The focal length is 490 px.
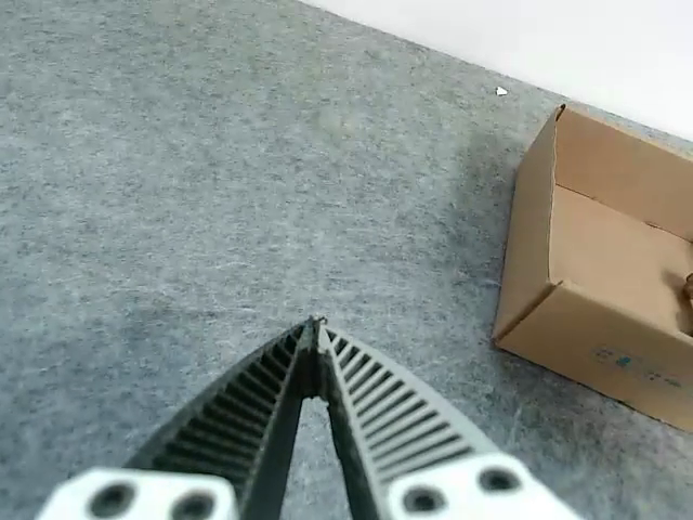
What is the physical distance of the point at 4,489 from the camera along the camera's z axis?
154 mm

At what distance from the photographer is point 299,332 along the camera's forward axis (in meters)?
0.128

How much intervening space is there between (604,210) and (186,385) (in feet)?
0.898

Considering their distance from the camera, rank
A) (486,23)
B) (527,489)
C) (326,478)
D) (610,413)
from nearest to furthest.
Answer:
(527,489) < (326,478) < (610,413) < (486,23)

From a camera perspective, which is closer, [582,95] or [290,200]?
[290,200]

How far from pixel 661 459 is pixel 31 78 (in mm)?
373

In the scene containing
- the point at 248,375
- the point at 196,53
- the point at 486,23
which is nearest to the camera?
the point at 248,375

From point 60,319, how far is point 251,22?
0.883 ft

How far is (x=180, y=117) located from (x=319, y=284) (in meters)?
0.135

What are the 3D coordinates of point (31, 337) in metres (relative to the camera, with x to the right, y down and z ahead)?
(-0.119, 0.030, 0.186)

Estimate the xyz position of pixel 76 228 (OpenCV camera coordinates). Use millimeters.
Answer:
(-121, -14, 220)

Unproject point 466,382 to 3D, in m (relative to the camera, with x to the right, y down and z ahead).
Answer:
(0.053, 0.055, 0.218)

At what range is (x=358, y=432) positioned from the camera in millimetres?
91

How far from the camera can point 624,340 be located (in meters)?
0.201

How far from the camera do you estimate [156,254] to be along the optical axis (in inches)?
8.72

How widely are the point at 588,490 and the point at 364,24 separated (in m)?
0.366

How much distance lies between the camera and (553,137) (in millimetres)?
271

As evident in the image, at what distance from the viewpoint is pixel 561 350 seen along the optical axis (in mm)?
218

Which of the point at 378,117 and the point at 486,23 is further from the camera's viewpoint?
the point at 486,23

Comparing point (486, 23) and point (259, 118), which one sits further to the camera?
point (486, 23)

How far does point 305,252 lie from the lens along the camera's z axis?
0.796 feet

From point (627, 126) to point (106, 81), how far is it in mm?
391

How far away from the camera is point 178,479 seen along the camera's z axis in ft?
0.247
